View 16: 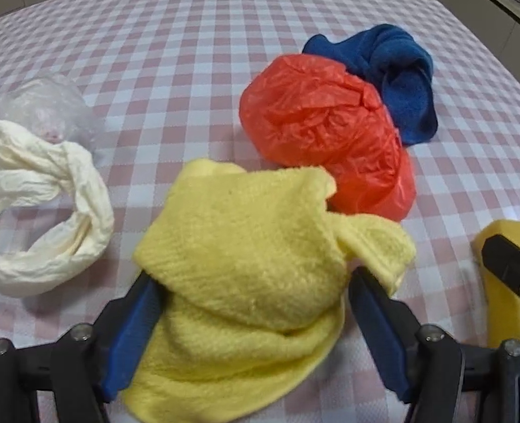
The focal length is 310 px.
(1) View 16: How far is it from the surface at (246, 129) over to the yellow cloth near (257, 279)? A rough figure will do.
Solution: That's roughly 0.08 meters.
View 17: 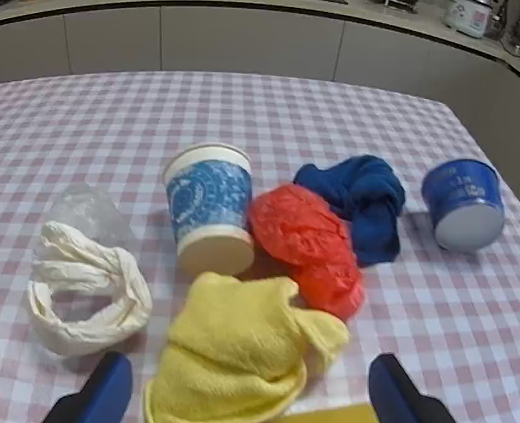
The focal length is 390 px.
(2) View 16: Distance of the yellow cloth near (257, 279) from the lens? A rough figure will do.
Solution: Somewhere near 0.09 meters.
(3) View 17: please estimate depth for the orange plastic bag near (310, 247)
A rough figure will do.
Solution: Around 0.24 meters.
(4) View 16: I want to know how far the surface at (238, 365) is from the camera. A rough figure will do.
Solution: Somewhere near 0.09 meters.
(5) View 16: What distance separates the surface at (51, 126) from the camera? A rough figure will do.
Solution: The surface at (51, 126) sits about 0.12 meters away.
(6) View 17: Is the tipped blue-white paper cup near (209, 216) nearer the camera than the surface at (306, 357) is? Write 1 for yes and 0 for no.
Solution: 0
